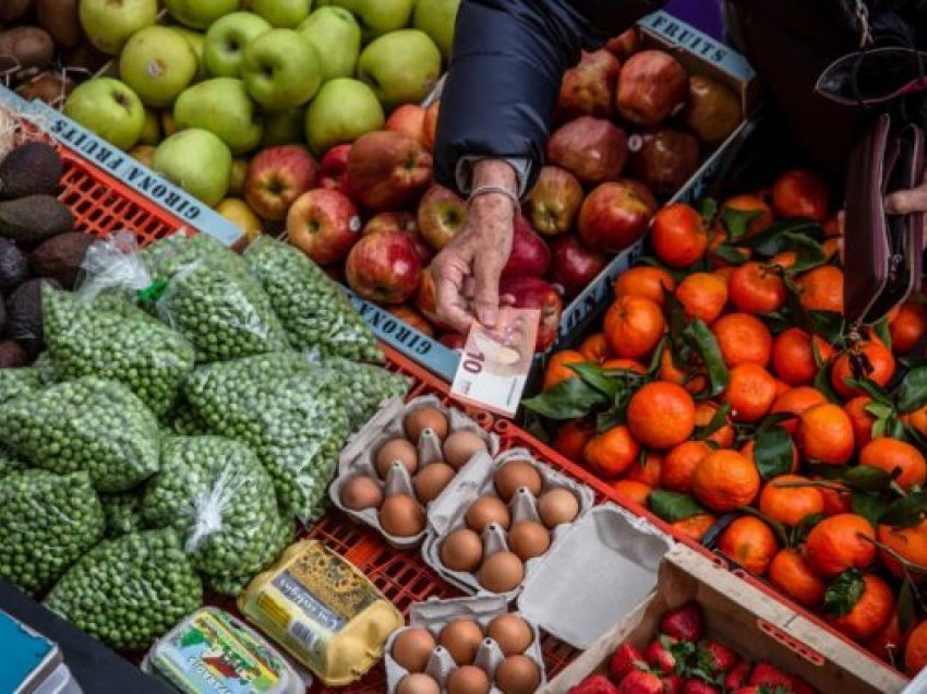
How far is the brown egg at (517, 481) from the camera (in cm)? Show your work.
Opposite edges: (493, 480), (542, 480)
Physical size ~ 10.3 cm
Apparent size = 542 - 493 = 49 px
Focal length ~ 1290 px
Depth = focal length * physical size / apparent size = 1290 * 10.3 / 49 = 271.2 cm
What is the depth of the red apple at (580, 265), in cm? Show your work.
Opposite edges: (552, 243), (590, 282)
Physical size ~ 14.3 cm
Apparent size = sqrt((590 - 552)**2 + (282 - 243)**2) = 54 px
Depth = focal length * physical size / apparent size = 1290 * 14.3 / 54 = 341.6 cm
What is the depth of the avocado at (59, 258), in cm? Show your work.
Opposite edges: (90, 233), (64, 286)
Physical size ~ 13.7 cm
Apparent size = sqrt((90 - 64)**2 + (286 - 233)**2) = 59 px
Depth = focal length * physical size / apparent size = 1290 * 13.7 / 59 = 299.5 cm
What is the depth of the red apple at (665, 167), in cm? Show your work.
Opposite edges: (631, 161), (700, 161)
Physical size ~ 18.9 cm
Apparent size = 700 - 631 = 69 px
Depth = focal length * physical size / apparent size = 1290 * 18.9 / 69 = 353.3 cm
